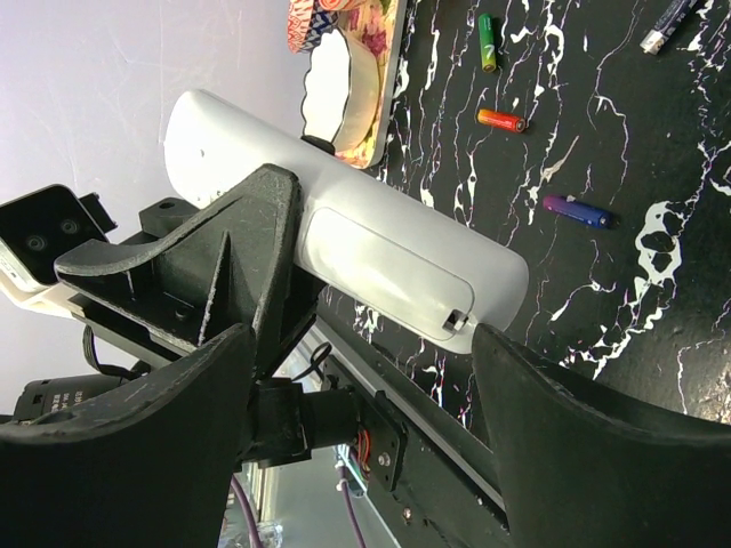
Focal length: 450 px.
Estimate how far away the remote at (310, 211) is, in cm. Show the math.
Real size ~ 13.9 cm
Edges: (166, 136), (513, 318)
Size in pixels = sqrt((513 - 166)**2 + (318 - 136)**2) = 392 px
Distance = focal length * real size / size in pixels = 450 * 13.9 / 392 = 16.0 cm
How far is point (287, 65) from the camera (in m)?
0.656
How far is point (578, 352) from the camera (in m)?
0.277
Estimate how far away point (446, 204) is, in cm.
39.6
